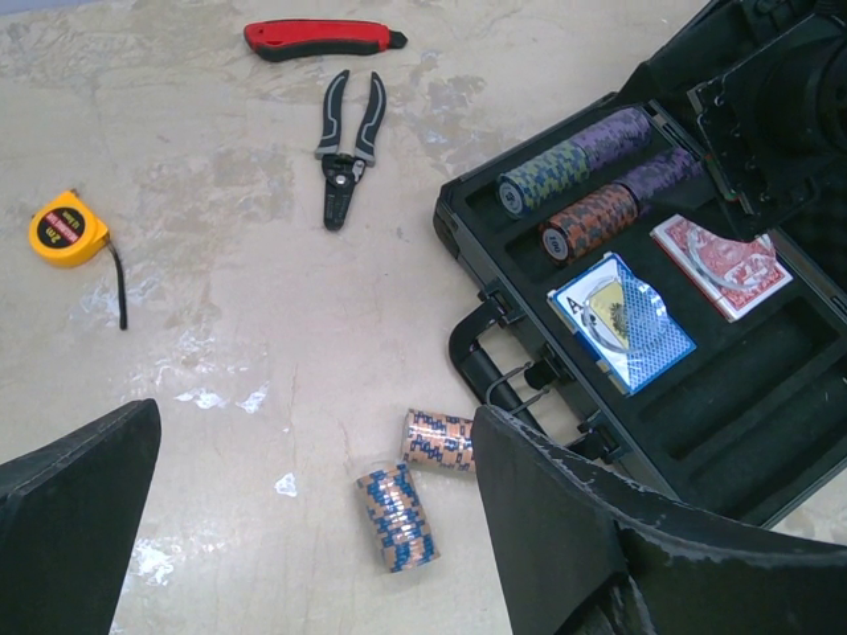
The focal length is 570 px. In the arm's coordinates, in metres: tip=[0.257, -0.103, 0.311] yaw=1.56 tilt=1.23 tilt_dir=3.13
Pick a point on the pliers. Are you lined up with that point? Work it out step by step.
Pliers: pixel (342, 166)
Going straight down, the gripper lands at: (327, 504)
Offset right in the image ≈ 0.008 m
Offset up in the image ≈ 0.293 m
Image right, in the arm's axes = (cos(yaw), sin(yaw)) = (cos(1.56), sin(1.56)) = (0.011, 1.000)
Image up, in the arm's axes = (-sin(yaw), cos(yaw)) = (-1.000, 0.011)
Move = offset right × image right + offset up × image up = 0.008 × (0.011, 1.000) + 0.293 × (-1.000, 0.011) = (-0.293, 0.011) m
Goal = tip + move = (0.257, -0.103) + (-0.293, 0.011) = (-0.036, -0.092) m
Distance to move = √((-0.293)² + 0.011²) = 0.293 m
Lined up (within 0.02 m)? 0.293 ≥ 0.02, so no
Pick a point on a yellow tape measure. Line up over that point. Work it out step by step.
Yellow tape measure: pixel (69, 234)
Going straight down, the gripper lands at: (327, 504)
Offset right in the image ≈ -0.221 m
Offset up in the image ≈ 0.212 m
Image right, in the arm's axes = (cos(yaw), sin(yaw)) = (cos(1.56), sin(1.56)) = (0.011, 1.000)
Image up, in the arm's axes = (-sin(yaw), cos(yaw)) = (-1.000, 0.011)
Move = offset right × image right + offset up × image up = -0.221 × (0.011, 1.000) + 0.212 × (-1.000, 0.011) = (-0.214, -0.219) m
Goal = tip + move = (0.257, -0.103) + (-0.214, -0.219) = (0.043, -0.322) m
Distance to move = √((-0.214)² + (-0.219)²) = 0.306 m
Lined up to begin with (within 0.02 m)? 0.306 ≥ 0.02, so no
